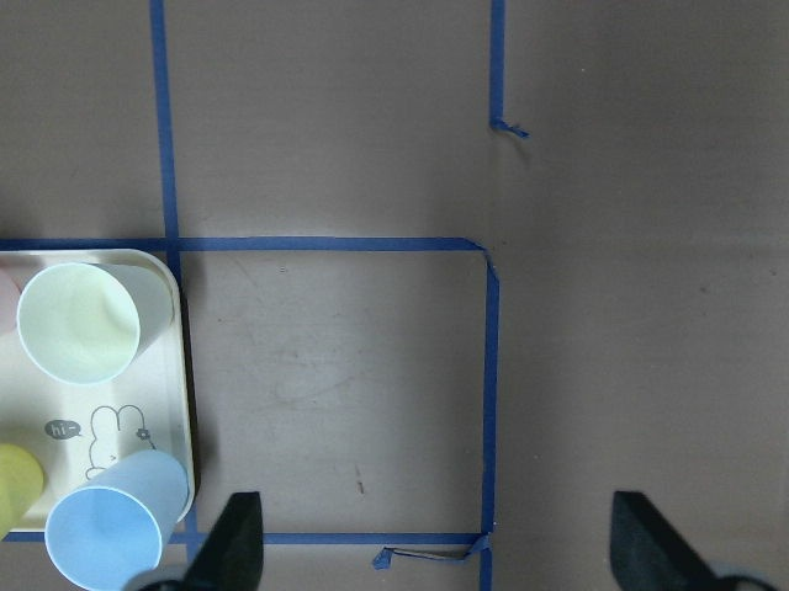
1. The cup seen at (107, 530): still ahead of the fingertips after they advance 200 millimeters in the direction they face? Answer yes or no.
yes
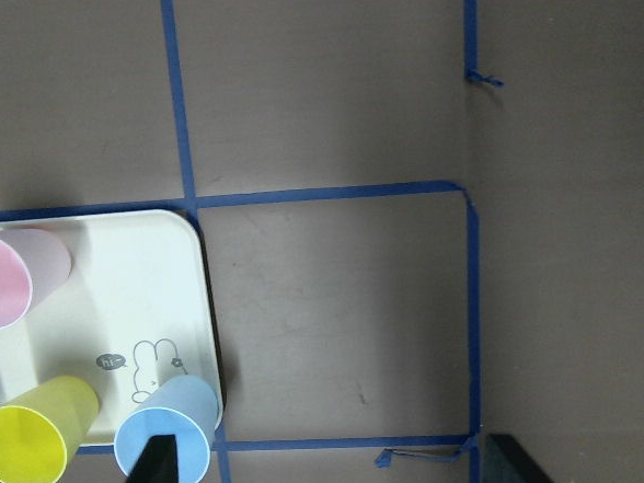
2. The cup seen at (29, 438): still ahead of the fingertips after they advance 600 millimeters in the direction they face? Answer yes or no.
no
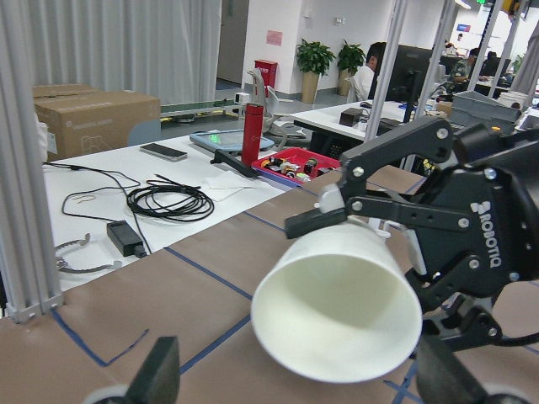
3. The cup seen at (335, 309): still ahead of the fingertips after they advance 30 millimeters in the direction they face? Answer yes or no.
yes
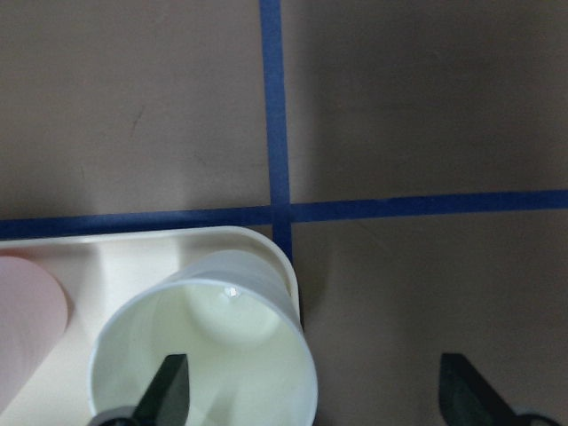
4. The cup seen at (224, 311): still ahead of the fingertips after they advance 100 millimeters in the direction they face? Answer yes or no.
no
